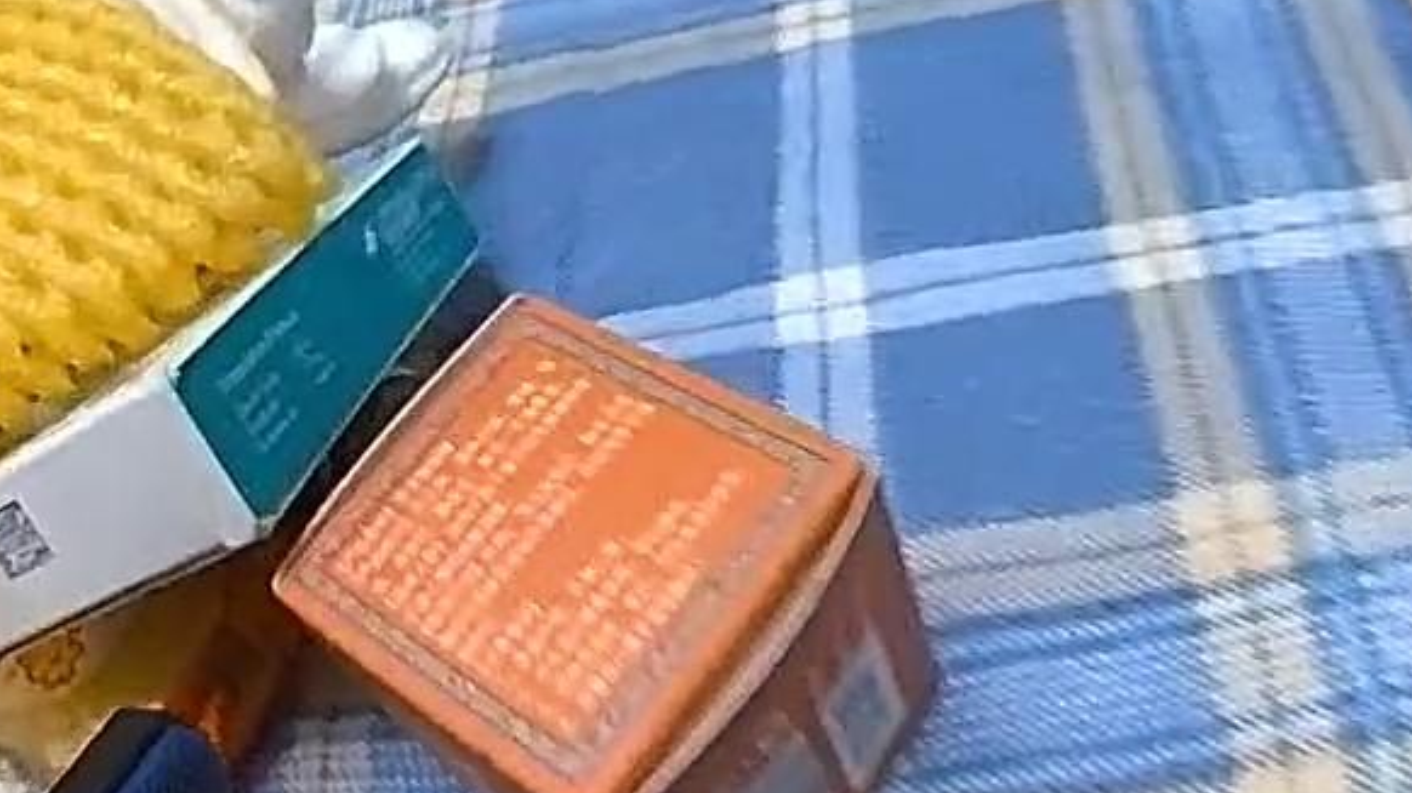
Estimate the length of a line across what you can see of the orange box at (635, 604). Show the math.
Physical size: about 4.5 cm
Edge pixels: (488, 790), (786, 417)
Size in pixels = sqrt((786 - 488)^2 + (790 - 417)^2) = 477 px
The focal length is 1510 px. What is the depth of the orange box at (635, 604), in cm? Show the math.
Depth = focal length * physical size / size in pixels = 1510 * 4.5 / 477 = 14.2 cm
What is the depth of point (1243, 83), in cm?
22.6
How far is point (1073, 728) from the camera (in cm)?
16.1
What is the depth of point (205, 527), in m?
0.137
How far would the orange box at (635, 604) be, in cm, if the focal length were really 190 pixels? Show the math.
Depth = focal length * physical size / size in pixels = 190 * 4.5 / 477 = 1.8 cm
